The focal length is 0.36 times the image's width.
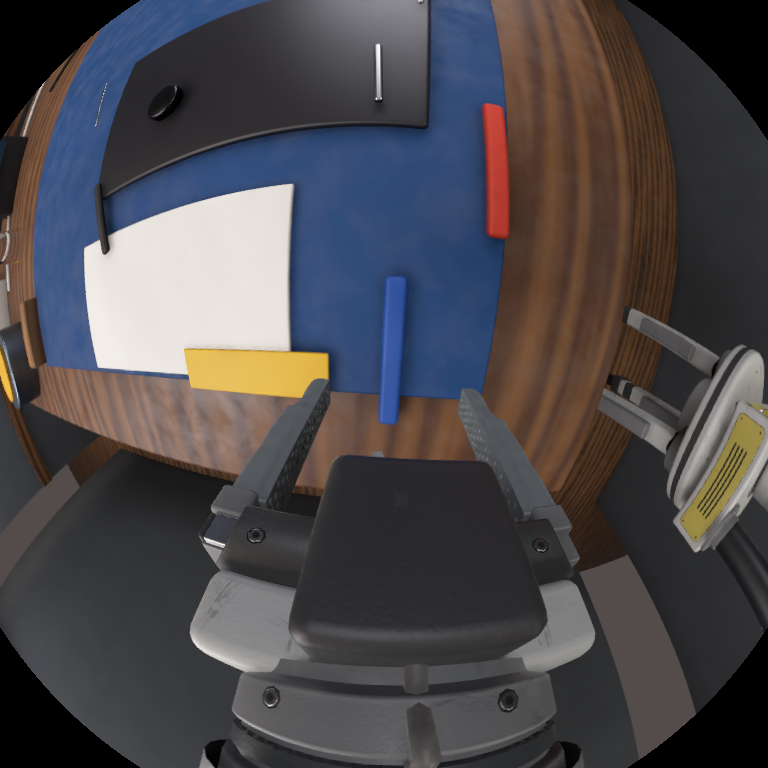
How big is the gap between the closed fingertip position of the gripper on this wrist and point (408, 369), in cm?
10.5

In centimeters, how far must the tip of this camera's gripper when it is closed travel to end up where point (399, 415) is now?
13.4

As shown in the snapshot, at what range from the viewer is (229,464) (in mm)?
343

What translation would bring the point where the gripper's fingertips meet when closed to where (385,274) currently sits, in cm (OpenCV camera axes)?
(-0.6, -10.6, 6.5)

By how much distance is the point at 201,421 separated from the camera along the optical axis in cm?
31.5

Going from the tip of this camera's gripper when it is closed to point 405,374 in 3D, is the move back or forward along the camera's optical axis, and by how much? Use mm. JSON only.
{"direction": "forward", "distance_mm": 103}

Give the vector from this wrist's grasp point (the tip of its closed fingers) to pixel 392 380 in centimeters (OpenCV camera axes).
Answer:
(0.1, -1.1, 9.4)

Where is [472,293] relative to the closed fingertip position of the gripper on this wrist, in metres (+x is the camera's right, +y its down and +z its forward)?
(0.076, -0.092, 0.069)

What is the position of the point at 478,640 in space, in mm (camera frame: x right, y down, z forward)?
(10, 28, 19)

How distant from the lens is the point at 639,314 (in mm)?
457

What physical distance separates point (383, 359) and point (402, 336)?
28 millimetres

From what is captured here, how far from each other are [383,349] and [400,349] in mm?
16

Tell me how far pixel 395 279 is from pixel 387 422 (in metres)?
0.142

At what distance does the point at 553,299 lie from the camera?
241 millimetres

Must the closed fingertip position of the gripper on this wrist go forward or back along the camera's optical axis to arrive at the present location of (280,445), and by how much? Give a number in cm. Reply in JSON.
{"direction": "back", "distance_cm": 6.9}

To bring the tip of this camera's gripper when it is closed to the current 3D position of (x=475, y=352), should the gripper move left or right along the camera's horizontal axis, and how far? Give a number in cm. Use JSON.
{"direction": "right", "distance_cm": 8.4}

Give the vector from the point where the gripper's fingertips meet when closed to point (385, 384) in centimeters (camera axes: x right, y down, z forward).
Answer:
(-0.6, -0.7, 9.6)

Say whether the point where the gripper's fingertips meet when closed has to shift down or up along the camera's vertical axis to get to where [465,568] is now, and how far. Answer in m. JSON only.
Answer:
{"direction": "down", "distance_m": 0.016}

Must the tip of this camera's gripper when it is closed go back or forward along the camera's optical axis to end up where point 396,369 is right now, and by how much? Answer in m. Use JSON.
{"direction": "forward", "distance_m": 0.090}

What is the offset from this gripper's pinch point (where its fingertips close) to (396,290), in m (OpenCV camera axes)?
(0.004, -0.089, 0.061)
